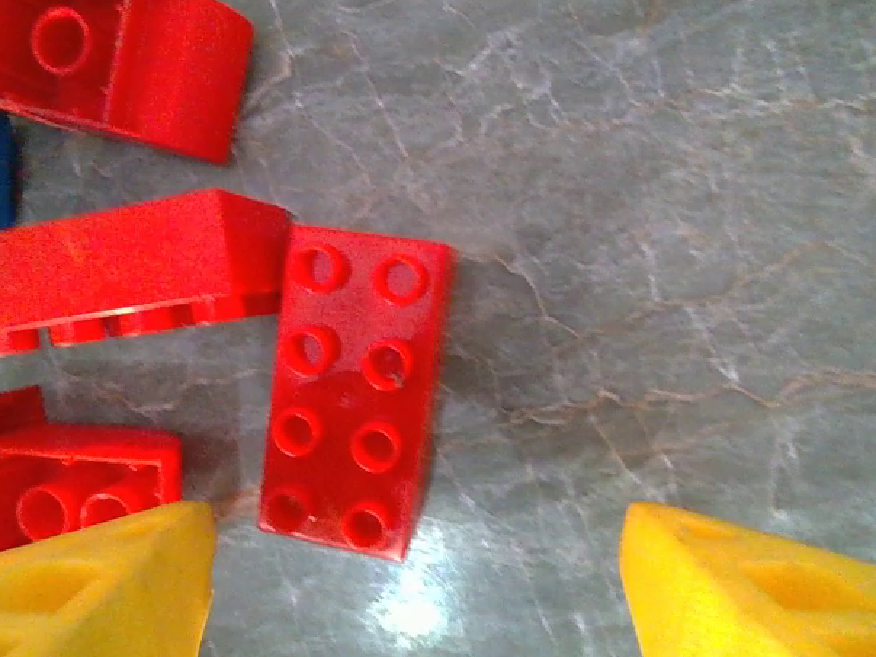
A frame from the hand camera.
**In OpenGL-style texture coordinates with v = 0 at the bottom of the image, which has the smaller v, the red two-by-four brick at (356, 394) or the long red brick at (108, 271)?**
the red two-by-four brick

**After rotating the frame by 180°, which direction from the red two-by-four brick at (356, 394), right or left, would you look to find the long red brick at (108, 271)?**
right

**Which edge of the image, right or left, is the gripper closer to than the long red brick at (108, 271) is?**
right

